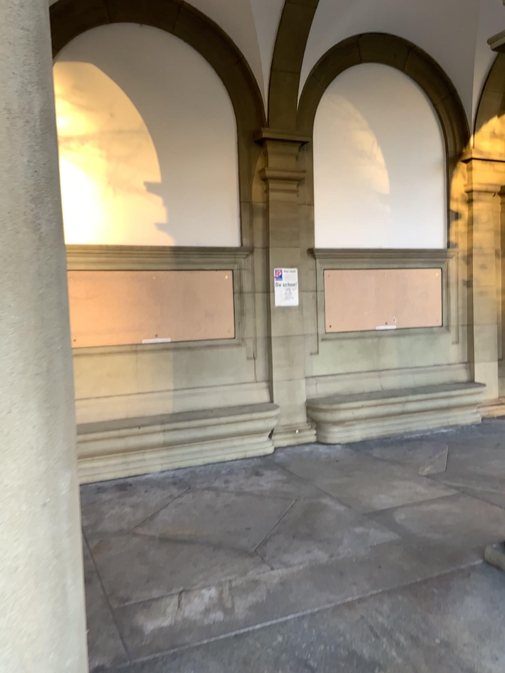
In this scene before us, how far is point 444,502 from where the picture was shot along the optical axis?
174 inches

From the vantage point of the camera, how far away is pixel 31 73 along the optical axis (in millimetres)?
1315

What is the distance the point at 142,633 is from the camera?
2.79 m

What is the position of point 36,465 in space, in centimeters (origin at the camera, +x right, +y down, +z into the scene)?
(-50, 32, 132)

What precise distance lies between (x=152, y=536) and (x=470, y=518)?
7.49ft

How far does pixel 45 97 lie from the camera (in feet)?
4.43

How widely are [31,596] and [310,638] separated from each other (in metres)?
1.82

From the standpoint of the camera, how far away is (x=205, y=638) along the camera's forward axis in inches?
108

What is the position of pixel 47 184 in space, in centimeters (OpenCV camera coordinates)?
(-49, -35, 135)

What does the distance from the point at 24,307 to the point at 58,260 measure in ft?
0.48

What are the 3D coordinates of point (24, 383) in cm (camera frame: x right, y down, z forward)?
(-53, 13, 130)

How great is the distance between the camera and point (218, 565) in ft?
11.4

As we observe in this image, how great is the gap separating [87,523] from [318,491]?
190 centimetres

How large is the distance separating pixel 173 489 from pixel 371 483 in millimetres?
1742

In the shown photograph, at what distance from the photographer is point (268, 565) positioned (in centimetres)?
347

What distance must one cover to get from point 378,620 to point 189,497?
7.34 ft

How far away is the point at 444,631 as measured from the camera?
2748 millimetres

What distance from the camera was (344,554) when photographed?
3.58 meters
